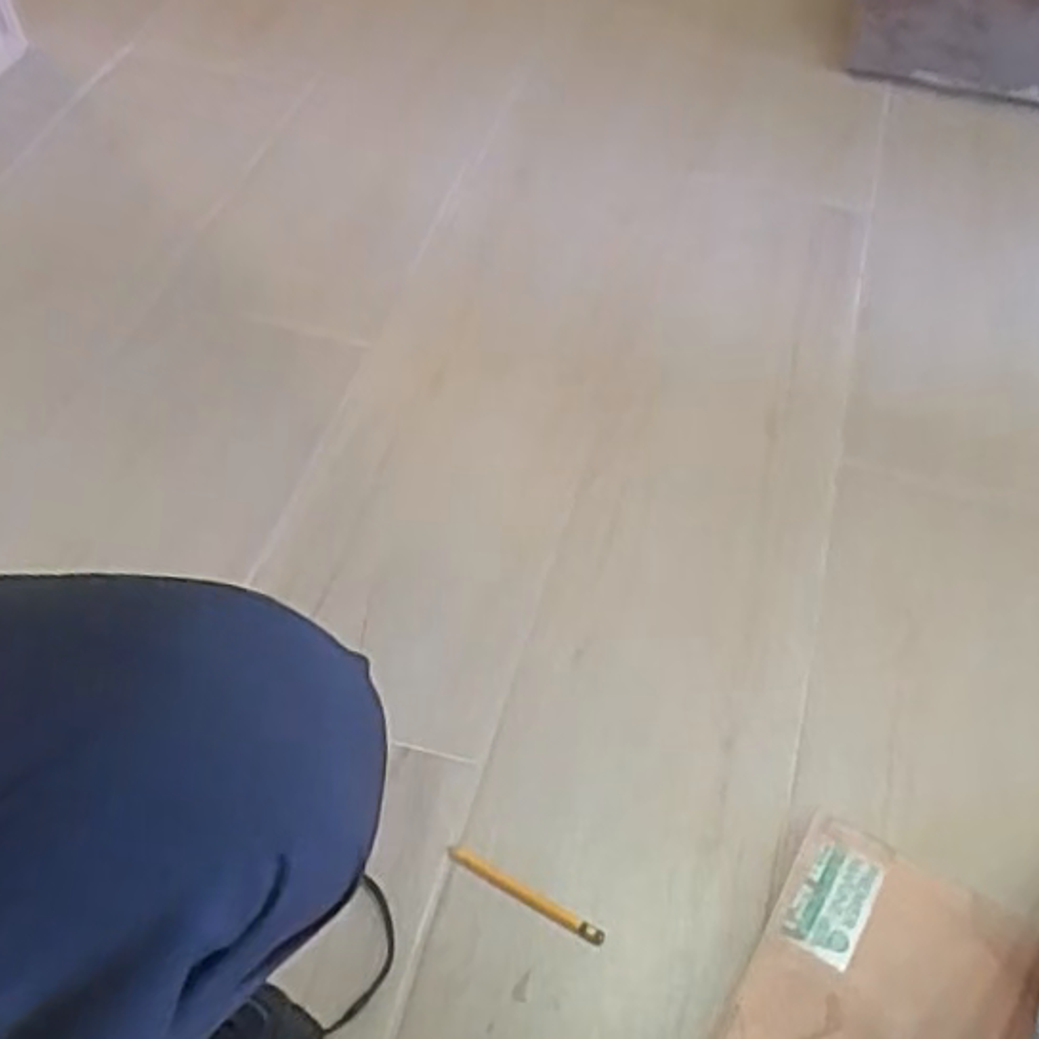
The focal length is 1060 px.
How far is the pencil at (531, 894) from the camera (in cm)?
64.9
